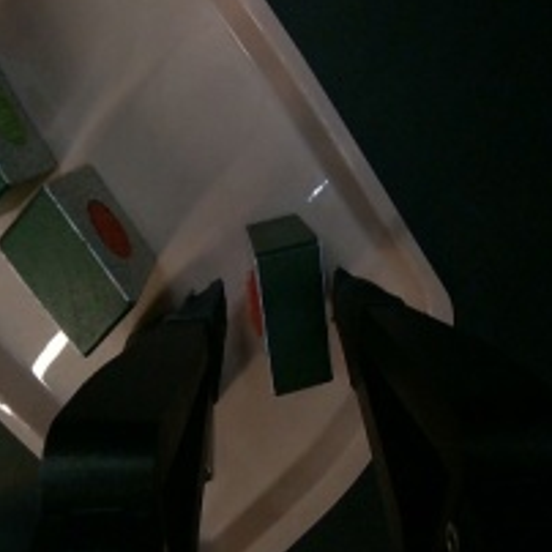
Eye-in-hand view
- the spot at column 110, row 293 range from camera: 11.8 cm.
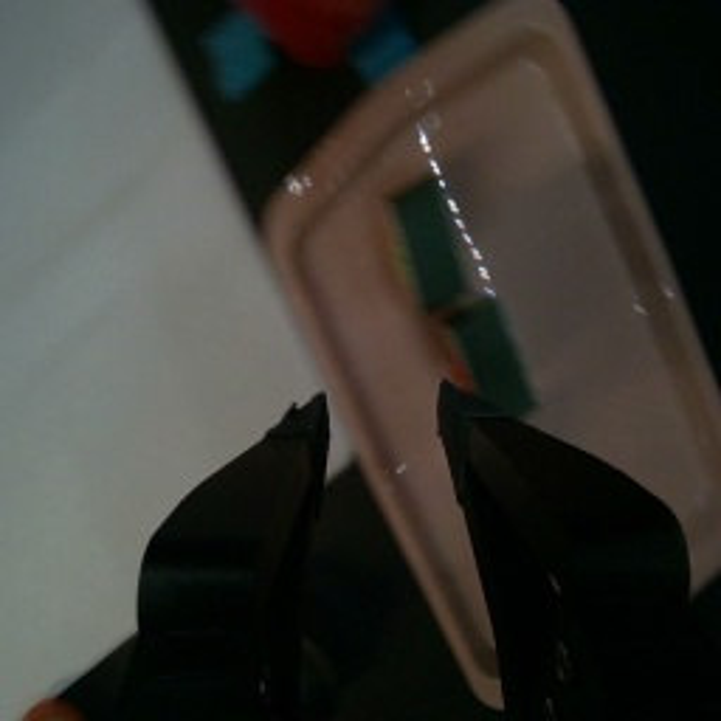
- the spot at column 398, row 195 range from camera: 17.5 cm.
